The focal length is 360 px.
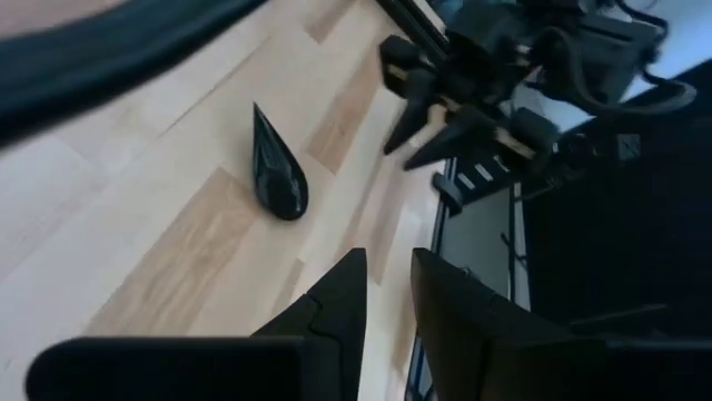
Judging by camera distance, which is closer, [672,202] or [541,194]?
[672,202]

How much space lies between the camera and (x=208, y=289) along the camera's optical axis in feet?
0.79

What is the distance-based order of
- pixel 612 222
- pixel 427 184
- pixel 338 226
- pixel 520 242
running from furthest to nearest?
pixel 520 242, pixel 612 222, pixel 427 184, pixel 338 226

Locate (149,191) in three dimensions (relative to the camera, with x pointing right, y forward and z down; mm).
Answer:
(-140, 240, -9)

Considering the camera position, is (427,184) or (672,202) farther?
(672,202)

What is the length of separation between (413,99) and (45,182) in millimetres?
262

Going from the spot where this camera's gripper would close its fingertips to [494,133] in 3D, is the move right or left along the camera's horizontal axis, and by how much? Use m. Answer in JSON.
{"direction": "right", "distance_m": 0.102}

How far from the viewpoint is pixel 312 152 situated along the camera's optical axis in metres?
0.35

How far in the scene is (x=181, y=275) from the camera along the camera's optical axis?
0.762 ft

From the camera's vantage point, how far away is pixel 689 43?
2391 mm

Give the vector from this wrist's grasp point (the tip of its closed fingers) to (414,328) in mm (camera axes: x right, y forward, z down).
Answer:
(45, 241, 101)

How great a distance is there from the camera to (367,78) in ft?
1.56

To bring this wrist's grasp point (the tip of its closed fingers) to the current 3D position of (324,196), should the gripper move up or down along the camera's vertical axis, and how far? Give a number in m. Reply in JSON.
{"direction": "up", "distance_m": 0.027}

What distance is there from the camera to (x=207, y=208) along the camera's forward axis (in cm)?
26.1

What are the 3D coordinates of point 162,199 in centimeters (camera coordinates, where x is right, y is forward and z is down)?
(-13.3, 24.3, -0.3)

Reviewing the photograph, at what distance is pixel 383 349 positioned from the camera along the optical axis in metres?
0.32

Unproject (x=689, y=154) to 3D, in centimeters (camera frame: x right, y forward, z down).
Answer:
(183.1, 197.3, -27.8)

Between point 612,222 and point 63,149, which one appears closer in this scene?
point 63,149

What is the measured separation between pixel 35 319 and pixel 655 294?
7.324 ft

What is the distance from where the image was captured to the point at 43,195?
0.664 feet

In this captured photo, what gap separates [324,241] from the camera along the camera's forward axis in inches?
12.59

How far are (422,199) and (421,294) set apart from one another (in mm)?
361

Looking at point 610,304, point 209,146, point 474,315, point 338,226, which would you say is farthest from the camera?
point 610,304

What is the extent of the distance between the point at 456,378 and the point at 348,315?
27mm

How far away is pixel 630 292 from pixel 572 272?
34.4cm

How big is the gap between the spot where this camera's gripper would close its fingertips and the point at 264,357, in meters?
0.08

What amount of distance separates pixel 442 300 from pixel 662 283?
7.250 ft
